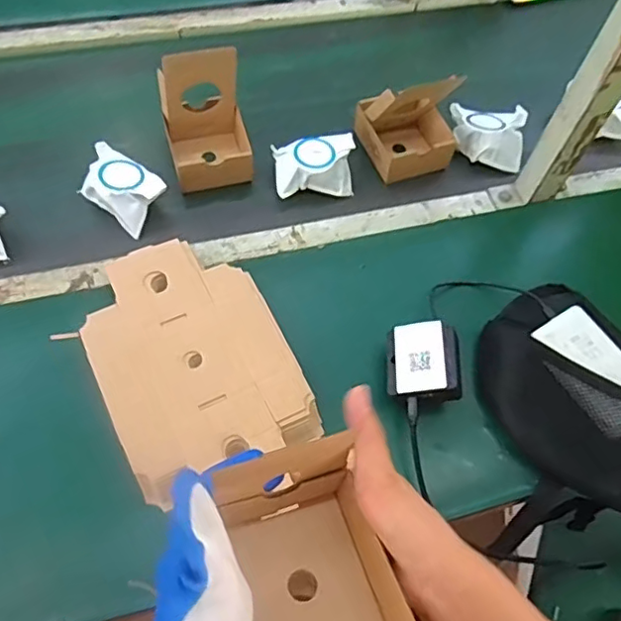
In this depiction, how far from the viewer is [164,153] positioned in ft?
2.532

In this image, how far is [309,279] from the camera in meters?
0.721

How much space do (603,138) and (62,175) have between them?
76.5 cm

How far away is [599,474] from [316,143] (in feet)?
1.687

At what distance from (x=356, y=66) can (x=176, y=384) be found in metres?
0.657

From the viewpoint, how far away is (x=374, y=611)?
0.388 metres

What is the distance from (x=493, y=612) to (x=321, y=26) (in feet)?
3.106

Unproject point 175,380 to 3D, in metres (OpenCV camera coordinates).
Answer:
(-0.138, 0.072, 0.592)

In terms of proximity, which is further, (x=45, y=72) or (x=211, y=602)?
(x=45, y=72)

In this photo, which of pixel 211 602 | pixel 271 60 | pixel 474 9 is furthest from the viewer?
pixel 474 9

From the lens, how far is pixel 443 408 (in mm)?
651

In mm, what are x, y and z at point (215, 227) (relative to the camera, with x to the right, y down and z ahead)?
(-128, -112, 784)

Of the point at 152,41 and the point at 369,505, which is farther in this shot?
the point at 152,41

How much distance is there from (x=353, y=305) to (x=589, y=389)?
0.286m

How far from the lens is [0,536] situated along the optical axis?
577mm

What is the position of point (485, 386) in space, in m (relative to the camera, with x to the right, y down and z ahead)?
(0.191, 0.083, 0.640)

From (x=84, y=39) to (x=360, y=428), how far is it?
81.9 cm

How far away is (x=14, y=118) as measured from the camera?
811 mm

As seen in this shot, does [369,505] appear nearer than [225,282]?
Yes

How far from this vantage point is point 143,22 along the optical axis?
0.936 metres

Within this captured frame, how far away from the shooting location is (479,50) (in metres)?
1.052

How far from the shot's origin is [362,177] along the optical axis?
2.665 feet

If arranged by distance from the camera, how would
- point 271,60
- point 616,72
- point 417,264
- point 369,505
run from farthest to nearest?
point 271,60 > point 417,264 > point 616,72 > point 369,505
